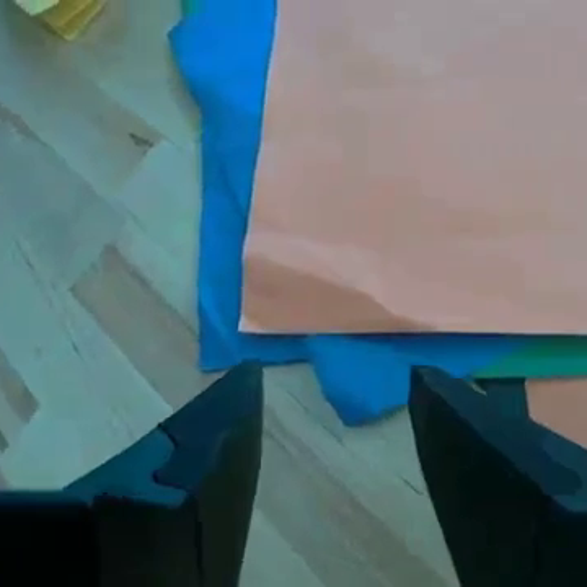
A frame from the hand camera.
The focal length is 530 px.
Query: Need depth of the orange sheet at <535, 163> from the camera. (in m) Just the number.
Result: 0.191
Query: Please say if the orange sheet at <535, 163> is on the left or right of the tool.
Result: right
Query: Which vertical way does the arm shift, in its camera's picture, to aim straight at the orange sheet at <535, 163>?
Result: up
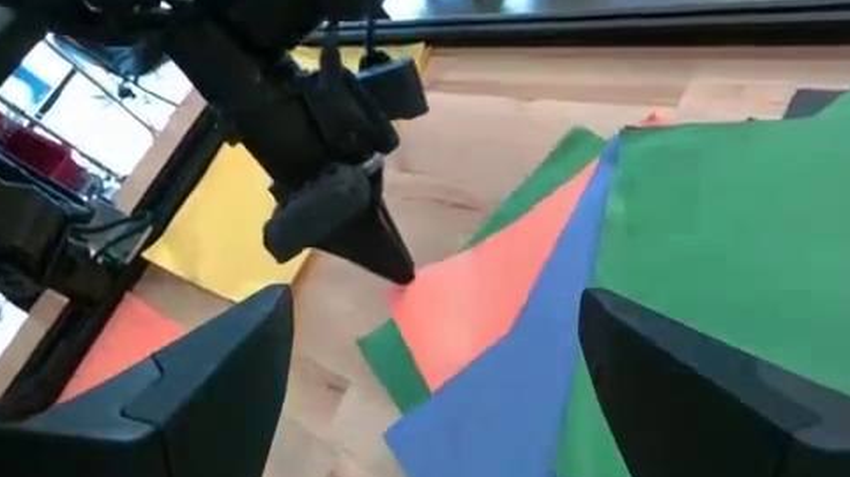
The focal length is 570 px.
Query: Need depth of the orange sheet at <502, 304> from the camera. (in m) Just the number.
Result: 0.372
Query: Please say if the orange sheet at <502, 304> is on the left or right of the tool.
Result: right
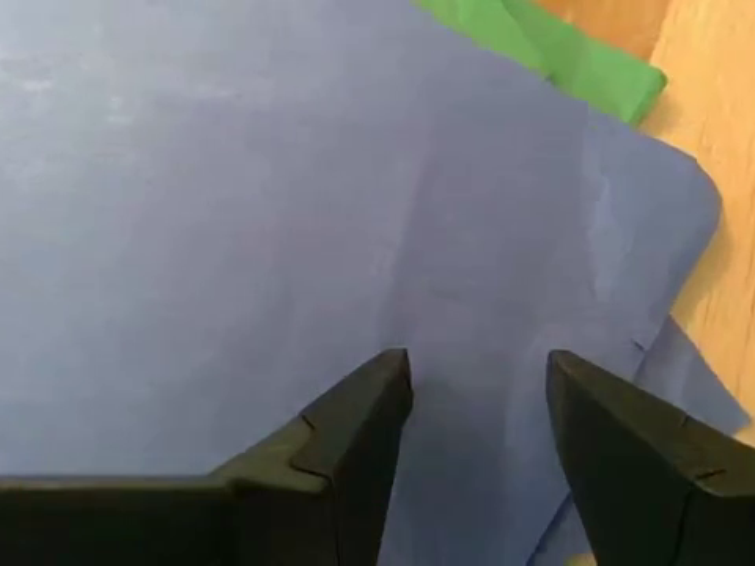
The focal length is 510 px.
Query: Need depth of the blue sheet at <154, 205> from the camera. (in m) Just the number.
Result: 0.126
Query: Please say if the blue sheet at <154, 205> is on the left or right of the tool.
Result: left
